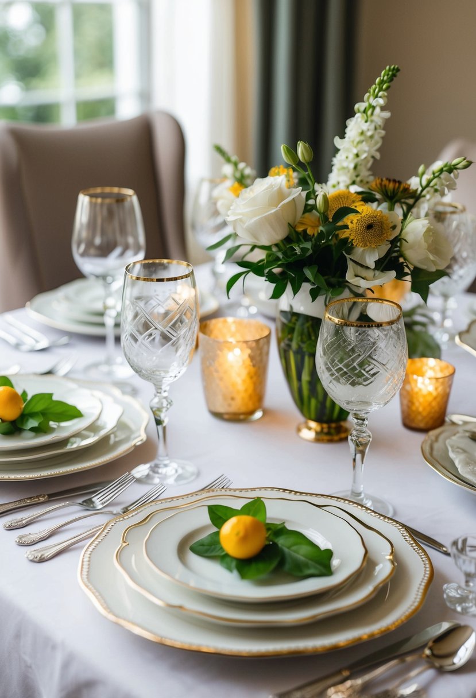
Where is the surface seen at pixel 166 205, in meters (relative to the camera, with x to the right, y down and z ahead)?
(-0.20, -0.40, 2.15)

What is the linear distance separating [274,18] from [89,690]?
2.95 meters

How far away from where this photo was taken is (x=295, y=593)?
0.61m

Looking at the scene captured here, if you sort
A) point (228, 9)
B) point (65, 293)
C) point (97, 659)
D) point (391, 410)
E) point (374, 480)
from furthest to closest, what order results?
1. point (228, 9)
2. point (65, 293)
3. point (391, 410)
4. point (374, 480)
5. point (97, 659)

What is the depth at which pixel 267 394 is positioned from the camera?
45.3 inches

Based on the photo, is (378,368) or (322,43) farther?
(322,43)

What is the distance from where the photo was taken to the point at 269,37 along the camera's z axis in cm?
309

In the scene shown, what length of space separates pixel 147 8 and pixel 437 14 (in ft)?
4.26

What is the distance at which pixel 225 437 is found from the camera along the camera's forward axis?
3.33 ft

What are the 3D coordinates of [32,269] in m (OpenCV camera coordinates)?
(-0.50, -0.19, 1.84)

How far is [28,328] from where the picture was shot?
1389mm

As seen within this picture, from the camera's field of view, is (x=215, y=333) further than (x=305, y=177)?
Yes

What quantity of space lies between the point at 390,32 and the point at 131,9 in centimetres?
127

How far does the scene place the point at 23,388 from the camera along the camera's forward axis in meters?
1.04

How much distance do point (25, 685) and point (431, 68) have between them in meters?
3.37

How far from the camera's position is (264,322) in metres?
1.44

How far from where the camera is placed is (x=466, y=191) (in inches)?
81.9

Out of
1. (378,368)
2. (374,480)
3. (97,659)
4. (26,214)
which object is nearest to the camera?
(97,659)

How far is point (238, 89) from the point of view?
330cm

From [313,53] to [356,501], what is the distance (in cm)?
280

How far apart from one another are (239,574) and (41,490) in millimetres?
320

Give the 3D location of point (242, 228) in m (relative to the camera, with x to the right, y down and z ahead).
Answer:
(0.01, -0.14, 0.88)
